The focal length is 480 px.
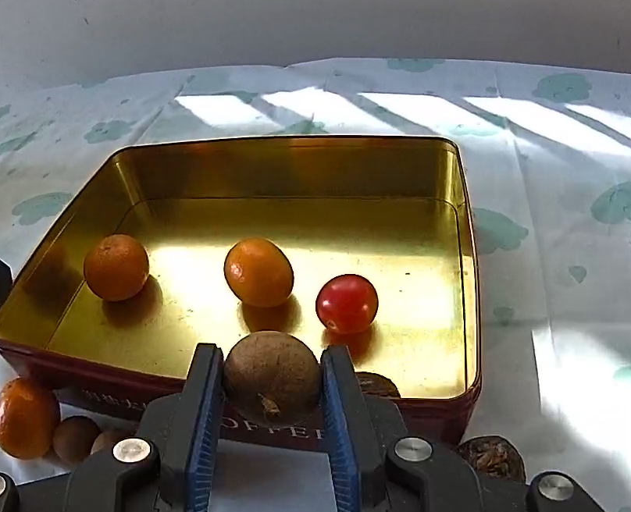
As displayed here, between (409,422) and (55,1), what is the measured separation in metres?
0.815

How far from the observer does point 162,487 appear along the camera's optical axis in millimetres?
72

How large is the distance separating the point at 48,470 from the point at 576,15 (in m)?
0.689

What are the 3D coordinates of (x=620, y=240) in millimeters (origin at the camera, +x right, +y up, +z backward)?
(196, 7, -263)

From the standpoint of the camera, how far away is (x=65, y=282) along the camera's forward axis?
271 mm

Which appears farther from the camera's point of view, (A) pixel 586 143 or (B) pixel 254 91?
(B) pixel 254 91

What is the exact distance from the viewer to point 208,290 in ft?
0.910

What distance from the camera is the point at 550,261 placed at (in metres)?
0.260

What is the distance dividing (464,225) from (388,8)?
0.438m

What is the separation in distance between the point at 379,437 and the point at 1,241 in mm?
376

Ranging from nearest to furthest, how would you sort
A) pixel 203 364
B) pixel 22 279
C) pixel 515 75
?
pixel 203 364
pixel 22 279
pixel 515 75

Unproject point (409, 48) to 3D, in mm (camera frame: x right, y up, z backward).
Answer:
(129, 272, -587)

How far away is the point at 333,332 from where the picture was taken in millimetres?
245

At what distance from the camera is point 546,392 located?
203mm

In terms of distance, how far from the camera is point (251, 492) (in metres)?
0.187

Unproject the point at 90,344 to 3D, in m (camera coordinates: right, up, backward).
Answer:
(-0.130, -0.053, -0.254)

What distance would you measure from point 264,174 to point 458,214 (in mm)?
130

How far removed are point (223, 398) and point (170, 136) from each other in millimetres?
362

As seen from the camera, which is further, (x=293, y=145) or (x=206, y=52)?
(x=206, y=52)

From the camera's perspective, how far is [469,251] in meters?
0.214

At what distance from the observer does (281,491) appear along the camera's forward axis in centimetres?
18.7

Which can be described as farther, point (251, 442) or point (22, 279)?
point (22, 279)

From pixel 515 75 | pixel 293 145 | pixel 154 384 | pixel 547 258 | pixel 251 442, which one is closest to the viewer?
pixel 154 384
